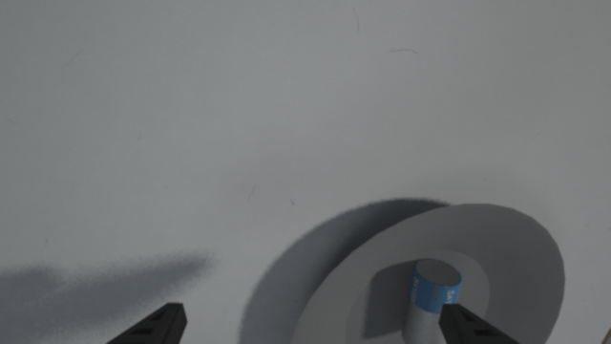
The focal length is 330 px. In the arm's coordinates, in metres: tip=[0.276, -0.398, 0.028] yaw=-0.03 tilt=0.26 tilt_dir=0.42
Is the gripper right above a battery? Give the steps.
Battery: pixel (429, 300)
Spot straight below the gripper: (284, 226)
Offset right in the picture ≈ 0.075 m
Offset up in the picture ≈ -0.042 m
Picture right, in the arm's axes = (cos(yaw), sin(yaw)) = (cos(-0.03), sin(-0.03)) = (1.000, -0.030)
Picture up, in the arm's axes = (-sin(yaw), cos(yaw)) = (0.030, 1.000)
Move = offset right × picture right + offset up × picture up = 0.075 × (1.000, -0.030) + (-0.042) × (0.030, 1.000) = (0.074, -0.044) m
New position = tip + move = (0.276, -0.398) + (0.074, -0.044) = (0.350, -0.442) m
Length of the move = √(0.074² + (-0.044)²) = 0.086 m
Lined up (within 0.02 m)? 0.086 ≥ 0.02, so no
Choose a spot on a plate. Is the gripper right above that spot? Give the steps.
Plate: pixel (460, 236)
Spot straight below the gripper: (284, 226)
Offset right in the picture ≈ 0.102 m
Offset up in the picture ≈ -0.015 m
Picture right, in the arm's axes = (cos(yaw), sin(yaw)) = (cos(-0.03), sin(-0.03)) = (1.000, -0.030)
Picture up, in the arm's axes = (-sin(yaw), cos(yaw)) = (0.030, 1.000)
Move = offset right × picture right + offset up × picture up = 0.102 × (1.000, -0.030) + (-0.015) × (0.030, 1.000) = (0.102, -0.018) m
New position = tip + move = (0.276, -0.398) + (0.102, -0.018) = (0.378, -0.416) m
Length of the move = √(0.102² + (-0.018)²) = 0.104 m
Lined up (within 0.02 m)? 0.104 ≥ 0.02, so no
